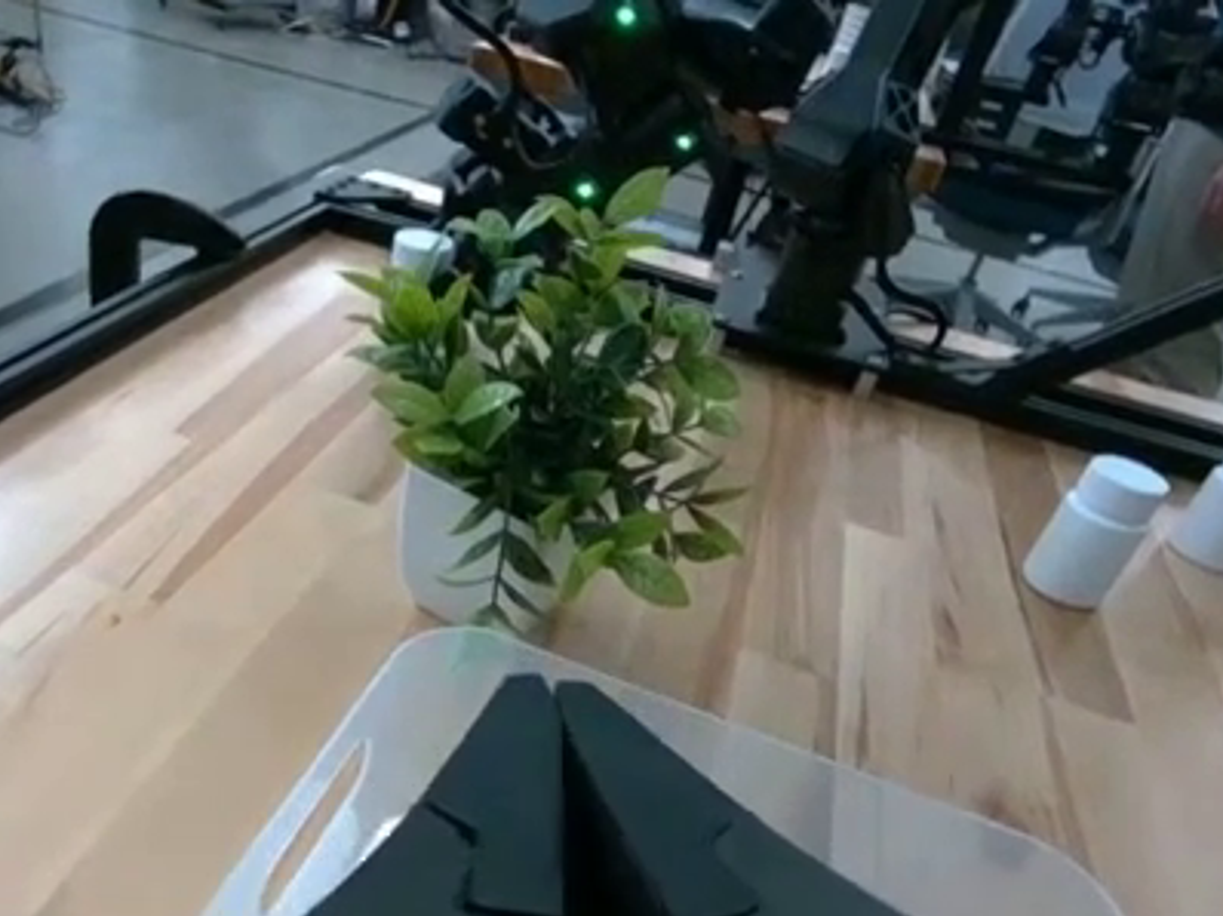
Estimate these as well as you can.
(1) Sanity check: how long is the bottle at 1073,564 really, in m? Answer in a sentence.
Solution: The longest visible dimension of the bottle at 1073,564 is 0.075 m.
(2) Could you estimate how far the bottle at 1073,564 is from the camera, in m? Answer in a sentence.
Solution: The distance from the camera to the bottle at 1073,564 is 0.495 m.
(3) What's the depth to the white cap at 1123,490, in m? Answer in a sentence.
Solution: The z-distance from the camera to the white cap at 1123,490 is 0.473 m.
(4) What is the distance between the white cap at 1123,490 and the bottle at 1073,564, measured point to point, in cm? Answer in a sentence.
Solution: The Euclidean distance from the white cap at 1123,490 to the bottle at 1073,564 measures 4.3 cm.
